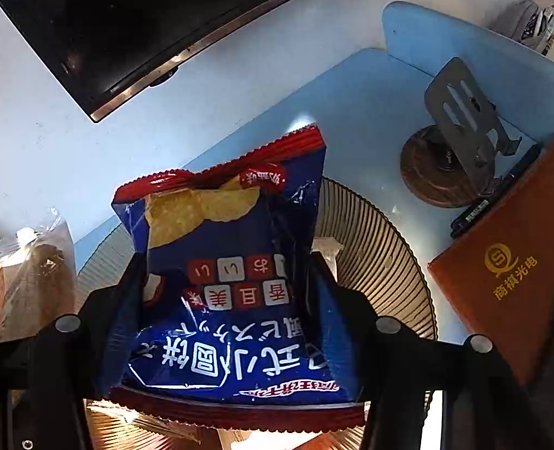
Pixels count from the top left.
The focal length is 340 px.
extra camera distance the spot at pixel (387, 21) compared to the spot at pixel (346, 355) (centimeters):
26.8
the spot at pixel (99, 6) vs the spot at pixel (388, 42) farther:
spot at pixel (388, 42)
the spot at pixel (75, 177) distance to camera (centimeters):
34.2
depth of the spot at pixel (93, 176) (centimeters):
35.3
